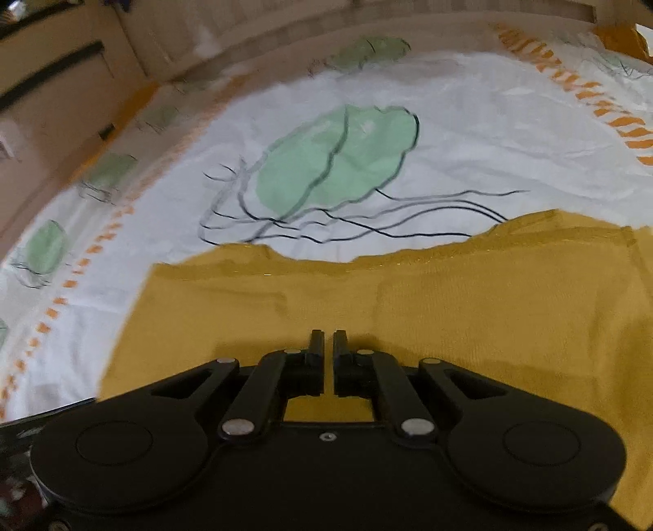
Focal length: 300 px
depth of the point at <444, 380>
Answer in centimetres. I'd estimate 7.5 cm.
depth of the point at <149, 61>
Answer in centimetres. I'd estimate 91.7 cm.
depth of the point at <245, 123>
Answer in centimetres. I'd estimate 56.6 cm.
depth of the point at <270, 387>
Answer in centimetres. I'd estimate 7.3 cm.
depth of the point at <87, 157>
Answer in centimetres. I'd estimate 77.3 cm.
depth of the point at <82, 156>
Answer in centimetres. I'd estimate 76.4 cm.
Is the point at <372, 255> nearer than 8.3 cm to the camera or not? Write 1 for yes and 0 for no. 0
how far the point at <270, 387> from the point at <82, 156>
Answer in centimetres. 119.3 cm
